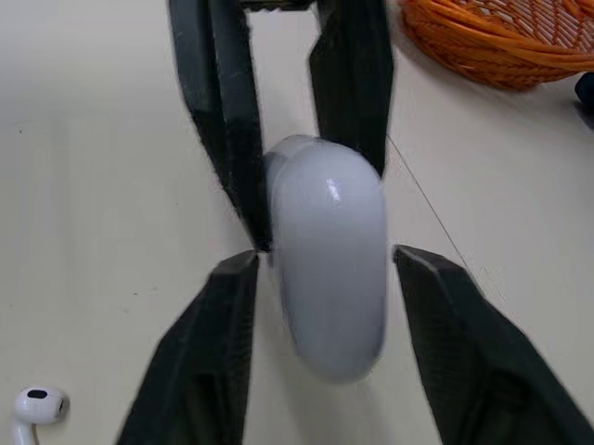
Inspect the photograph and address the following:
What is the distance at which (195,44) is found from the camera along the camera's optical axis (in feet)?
0.25

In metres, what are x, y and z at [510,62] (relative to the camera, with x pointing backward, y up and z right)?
(-0.339, 0.154, 0.201)

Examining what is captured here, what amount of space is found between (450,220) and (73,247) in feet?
0.82

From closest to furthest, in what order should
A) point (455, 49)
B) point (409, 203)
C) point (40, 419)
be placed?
point (40, 419) → point (409, 203) → point (455, 49)

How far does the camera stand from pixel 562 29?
17.00 inches

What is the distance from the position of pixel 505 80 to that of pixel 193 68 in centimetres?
40.5

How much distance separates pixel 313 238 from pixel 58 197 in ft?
0.62

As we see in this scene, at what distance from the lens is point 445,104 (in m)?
0.36

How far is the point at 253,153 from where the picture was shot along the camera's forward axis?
77 mm

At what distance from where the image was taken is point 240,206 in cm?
7.8

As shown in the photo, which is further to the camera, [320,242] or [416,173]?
[416,173]

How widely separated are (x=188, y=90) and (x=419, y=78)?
0.35 meters

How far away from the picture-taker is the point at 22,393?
5.74 inches

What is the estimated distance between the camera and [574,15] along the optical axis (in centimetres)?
42.4

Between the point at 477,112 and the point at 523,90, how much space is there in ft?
0.33

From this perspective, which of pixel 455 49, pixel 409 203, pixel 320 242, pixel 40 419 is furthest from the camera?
pixel 455 49

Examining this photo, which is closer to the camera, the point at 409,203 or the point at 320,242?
the point at 320,242

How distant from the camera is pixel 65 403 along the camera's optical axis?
15.2cm

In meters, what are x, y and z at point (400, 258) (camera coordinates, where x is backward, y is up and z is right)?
(-0.095, -0.009, 0.027)

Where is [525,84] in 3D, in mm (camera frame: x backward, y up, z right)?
(-391, 153, 248)

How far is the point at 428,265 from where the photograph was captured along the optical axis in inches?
3.10

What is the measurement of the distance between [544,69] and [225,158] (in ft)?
1.27

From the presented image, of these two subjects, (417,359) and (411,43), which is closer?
(417,359)
